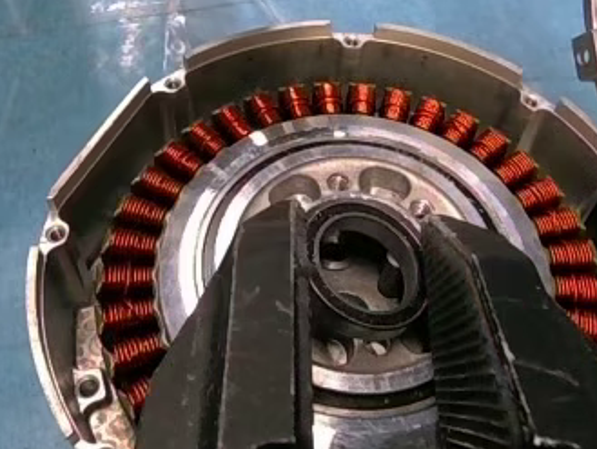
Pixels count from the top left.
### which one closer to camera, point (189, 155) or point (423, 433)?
point (423, 433)

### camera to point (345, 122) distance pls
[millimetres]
122 millimetres

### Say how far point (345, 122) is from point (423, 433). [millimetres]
53 millimetres

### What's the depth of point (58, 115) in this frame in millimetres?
161 millimetres

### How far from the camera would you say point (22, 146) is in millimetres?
155 millimetres

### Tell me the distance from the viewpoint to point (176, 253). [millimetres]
109 millimetres

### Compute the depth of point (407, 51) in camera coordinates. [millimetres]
127 millimetres

